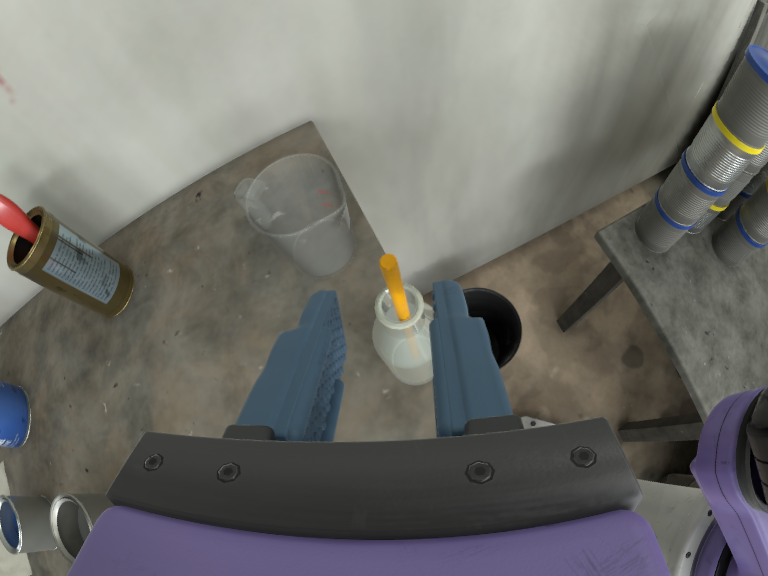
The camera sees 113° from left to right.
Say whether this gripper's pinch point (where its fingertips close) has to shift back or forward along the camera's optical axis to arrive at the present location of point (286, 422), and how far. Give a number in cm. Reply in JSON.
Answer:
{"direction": "back", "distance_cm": 6.8}

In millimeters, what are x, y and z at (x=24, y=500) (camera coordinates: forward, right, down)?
(310, -492, 291)

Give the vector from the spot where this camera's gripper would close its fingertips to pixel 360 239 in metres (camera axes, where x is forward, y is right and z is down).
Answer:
(0.274, -0.027, -0.065)

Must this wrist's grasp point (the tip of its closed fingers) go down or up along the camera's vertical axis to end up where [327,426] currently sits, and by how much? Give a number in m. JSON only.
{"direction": "down", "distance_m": 0.031}

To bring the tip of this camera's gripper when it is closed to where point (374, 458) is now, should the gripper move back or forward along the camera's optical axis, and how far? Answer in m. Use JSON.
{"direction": "back", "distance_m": 0.092}

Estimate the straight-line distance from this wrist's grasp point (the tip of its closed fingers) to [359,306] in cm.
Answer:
24.7

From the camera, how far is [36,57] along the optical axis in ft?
0.772

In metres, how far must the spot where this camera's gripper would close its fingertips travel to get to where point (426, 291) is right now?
1.188

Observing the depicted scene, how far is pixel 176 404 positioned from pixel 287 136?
0.378 m

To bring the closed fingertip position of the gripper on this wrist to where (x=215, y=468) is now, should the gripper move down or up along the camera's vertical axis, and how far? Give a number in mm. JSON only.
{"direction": "down", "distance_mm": 21}

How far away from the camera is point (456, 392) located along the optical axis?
0.089 metres

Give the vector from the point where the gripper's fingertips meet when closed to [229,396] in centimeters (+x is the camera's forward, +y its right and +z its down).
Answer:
(22.8, -16.6, 10.4)

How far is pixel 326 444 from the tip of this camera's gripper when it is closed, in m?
0.090

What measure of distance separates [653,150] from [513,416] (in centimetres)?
156.4

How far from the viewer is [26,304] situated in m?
0.485

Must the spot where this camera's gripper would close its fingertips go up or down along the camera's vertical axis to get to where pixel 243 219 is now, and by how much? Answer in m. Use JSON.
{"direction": "up", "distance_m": 0.097}

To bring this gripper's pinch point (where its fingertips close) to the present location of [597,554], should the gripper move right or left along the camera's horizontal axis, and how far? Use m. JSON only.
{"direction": "right", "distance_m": 0.027}

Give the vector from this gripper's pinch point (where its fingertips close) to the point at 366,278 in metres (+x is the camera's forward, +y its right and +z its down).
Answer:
(0.255, -0.020, -0.021)

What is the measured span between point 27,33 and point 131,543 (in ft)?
1.518

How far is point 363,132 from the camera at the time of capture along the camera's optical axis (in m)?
0.582
